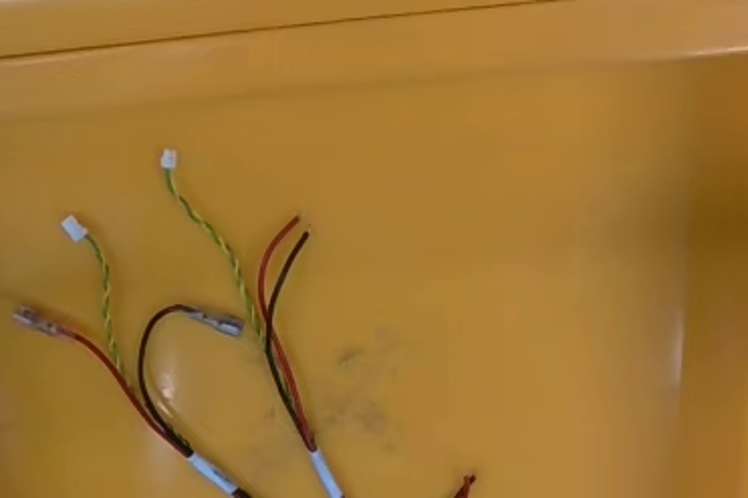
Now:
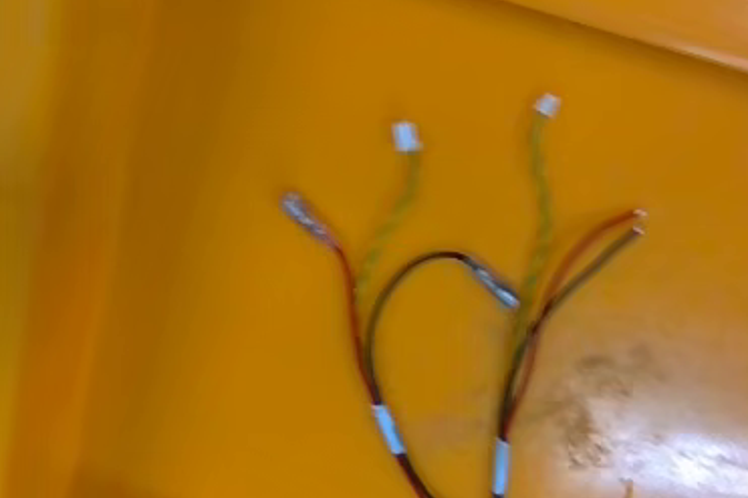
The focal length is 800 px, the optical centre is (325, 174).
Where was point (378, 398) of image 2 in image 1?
[188, 450]
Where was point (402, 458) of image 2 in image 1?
[240, 495]
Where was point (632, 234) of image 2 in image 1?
[305, 236]
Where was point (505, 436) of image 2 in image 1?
[313, 446]
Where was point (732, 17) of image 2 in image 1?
[107, 73]
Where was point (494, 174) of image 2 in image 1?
[165, 229]
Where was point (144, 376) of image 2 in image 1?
[1, 497]
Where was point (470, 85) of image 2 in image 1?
[102, 166]
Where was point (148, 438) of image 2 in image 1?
out of view
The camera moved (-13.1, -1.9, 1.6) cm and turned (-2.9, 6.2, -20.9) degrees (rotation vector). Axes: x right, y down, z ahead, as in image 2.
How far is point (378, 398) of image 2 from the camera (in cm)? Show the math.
Match in image 1: (188, 450)
Lens distortion: small
With the camera's turn undone = (188, 450) rotated by (2.9, -6.2, 20.9) degrees = (17, 331)
Disparity in x = 17 - 378 = -361 px
Pixels from centre = 17 - 325 = -308 px
Depth = (focal length * move right - pixels from centre * move ahead) / disparity = (800 * (-13.1) - (-308) * 1.6) / (-361) = (-10480 - (-492.8)) / (-361) = -9987.2 / (-361) = 27.7 cm
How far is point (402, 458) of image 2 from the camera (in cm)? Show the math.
Match in image 1: (240, 495)
Lens distortion: small
With the camera's turn undone = (240, 495) rotated by (2.9, -6.2, 20.9) degrees = (52, 390)
Disparity in x = 52 - 402 = -350 px
Pixels from centre = 52 - 325 = -273 px
Depth = (focal length * move right - pixels from centre * move ahead) / disparity = (800 * (-13.1) - (-273) * 1.6) / (-350) = (-10480 - (-436.8)) / (-350) = -10043.2 / (-350) = 28.7 cm
